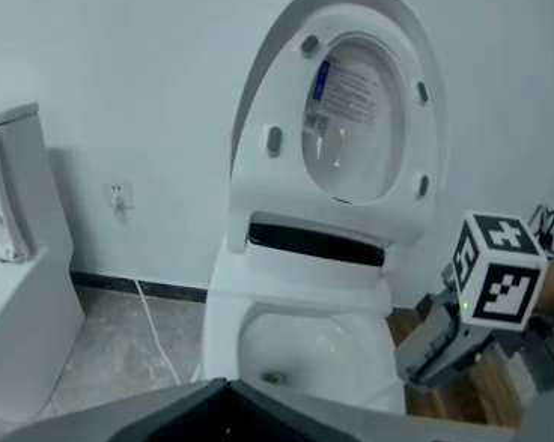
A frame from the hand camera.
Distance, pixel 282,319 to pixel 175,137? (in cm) 51.8 centimeters.
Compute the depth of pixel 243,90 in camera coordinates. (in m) 0.336 meters.
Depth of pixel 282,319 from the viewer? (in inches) 20.6 inches.
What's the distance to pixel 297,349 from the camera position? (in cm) 51.7 centimeters.
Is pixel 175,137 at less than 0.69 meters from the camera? Yep.
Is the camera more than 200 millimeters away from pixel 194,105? Yep.
